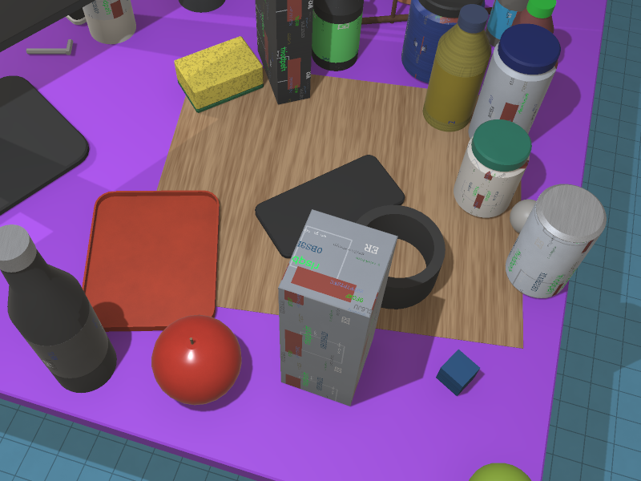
Any idea how far the box located at (332,305) is from the bottle located at (54,315)?
A) 334 mm B) 501 mm C) 751 mm D) 222 mm
-> D
What's the depth of the box located at (332,305) in this frame?
A) 769 mm B) 1607 mm C) 1111 mm D) 532 mm
-> D
Depth comparison between the bottle located at (54,315) and the spot at (10,164): which is farther?
A) the bottle located at (54,315) B) the spot at (10,164)
-> B
I need to know: is the spot at (260,50) nearer the camera than the cube located at (457,372) is?
A) Yes B) No
-> B
Could you estimate how far the jar located at (518,76) is from the camera?
A) 117 mm B) 217 mm C) 403 mm D) 749 mm
-> D
Which of the two, the spot at (40,340) or the spot at (351,208), is further from the camera?
A) the spot at (351,208) B) the spot at (40,340)
-> A
Would you say the spot at (75,257) sits under 400 mm away from the camera?
A) No B) Yes
-> A
What is the distance between the camera and the spot at (302,147)?
A) 861 mm B) 408 mm
-> A
